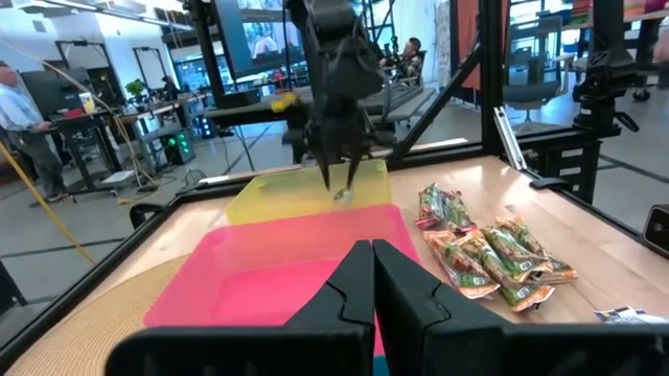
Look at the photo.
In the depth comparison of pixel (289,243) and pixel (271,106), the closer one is pixel (289,243).
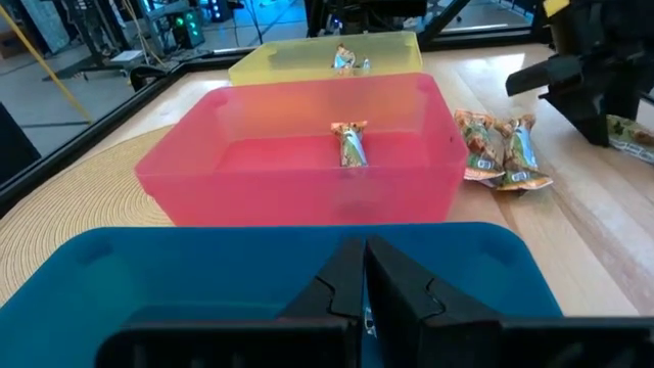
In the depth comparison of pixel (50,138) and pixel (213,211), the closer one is pixel (213,211).
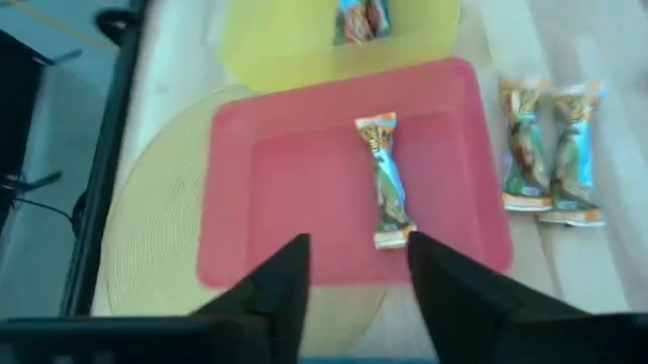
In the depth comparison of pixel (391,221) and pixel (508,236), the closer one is pixel (508,236).
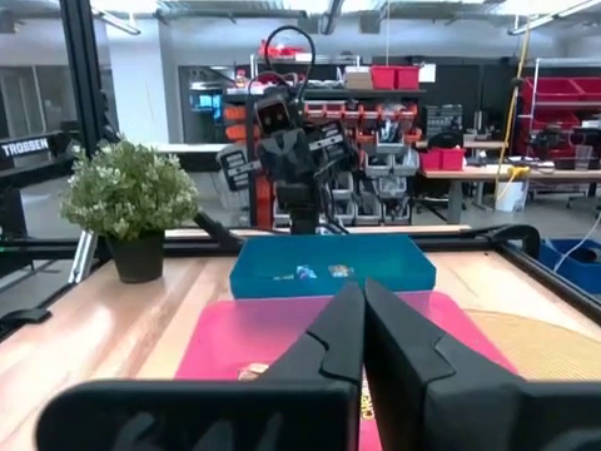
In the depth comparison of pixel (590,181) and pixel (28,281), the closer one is pixel (590,181).
